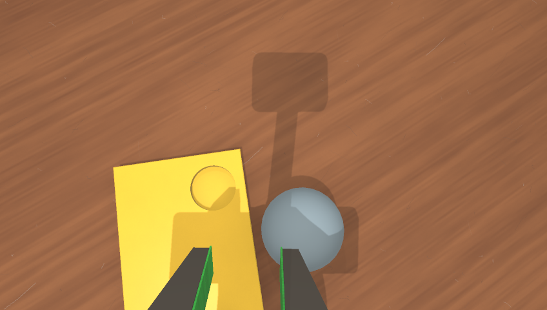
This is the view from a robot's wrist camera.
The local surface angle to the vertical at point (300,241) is 74 deg.
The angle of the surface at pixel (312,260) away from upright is 49 deg.
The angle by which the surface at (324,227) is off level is 23 deg.
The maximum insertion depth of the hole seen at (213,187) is 0.6 cm.
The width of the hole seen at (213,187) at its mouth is 3.4 cm.
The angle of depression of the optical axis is 79 deg.
